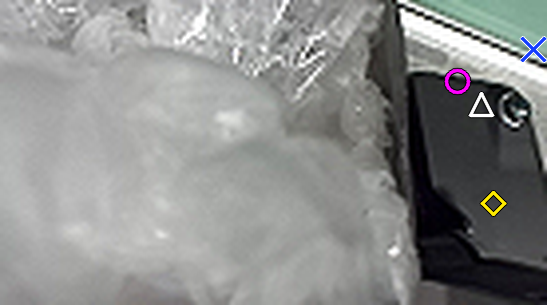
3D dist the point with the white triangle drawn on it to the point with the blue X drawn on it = 561mm
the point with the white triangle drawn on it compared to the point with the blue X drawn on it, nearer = the point with the white triangle drawn on it
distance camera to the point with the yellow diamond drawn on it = 553mm
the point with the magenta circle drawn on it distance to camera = 590mm
